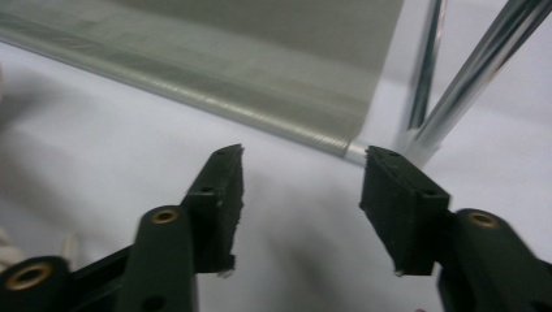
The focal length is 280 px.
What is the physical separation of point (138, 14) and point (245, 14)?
0.084 m

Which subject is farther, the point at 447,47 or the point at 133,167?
the point at 447,47

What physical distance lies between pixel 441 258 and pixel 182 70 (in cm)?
17.0

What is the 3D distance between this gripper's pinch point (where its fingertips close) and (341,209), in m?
0.034

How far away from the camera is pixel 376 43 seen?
0.660 feet

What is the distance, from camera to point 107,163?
0.145 meters

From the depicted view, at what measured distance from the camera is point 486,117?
0.165 m

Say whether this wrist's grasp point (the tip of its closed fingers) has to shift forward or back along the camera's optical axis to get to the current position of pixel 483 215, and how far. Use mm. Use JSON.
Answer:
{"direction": "back", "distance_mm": 46}

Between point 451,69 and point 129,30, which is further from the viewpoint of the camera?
point 129,30

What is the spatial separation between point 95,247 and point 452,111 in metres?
0.151

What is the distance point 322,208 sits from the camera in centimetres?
13.2

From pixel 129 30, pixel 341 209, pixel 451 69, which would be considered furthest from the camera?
pixel 129 30

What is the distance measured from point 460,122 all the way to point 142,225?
17.4 cm

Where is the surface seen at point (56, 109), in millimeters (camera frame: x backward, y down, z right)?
(-166, -28, -129)

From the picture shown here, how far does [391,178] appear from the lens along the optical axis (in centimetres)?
8.0

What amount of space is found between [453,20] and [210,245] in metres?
0.248

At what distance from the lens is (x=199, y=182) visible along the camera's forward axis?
75 millimetres

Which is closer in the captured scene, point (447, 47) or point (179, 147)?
point (179, 147)

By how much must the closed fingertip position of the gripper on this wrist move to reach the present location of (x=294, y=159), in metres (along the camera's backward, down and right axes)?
(-0.036, -0.007, 0.001)

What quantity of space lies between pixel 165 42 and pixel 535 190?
23.7 cm

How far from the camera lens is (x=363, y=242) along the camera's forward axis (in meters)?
0.124

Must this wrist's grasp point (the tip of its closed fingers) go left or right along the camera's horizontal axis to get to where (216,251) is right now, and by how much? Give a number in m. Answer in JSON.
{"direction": "left", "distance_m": 0.024}

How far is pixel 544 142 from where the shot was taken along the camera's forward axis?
156 millimetres

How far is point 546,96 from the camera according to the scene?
0.576 ft

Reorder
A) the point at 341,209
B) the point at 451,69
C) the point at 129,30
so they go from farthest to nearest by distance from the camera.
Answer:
1. the point at 129,30
2. the point at 451,69
3. the point at 341,209

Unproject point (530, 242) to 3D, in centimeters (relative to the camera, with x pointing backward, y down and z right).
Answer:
(-12.5, 3.8, 11.4)

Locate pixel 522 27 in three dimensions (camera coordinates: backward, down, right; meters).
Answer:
(-0.073, -0.034, 0.065)
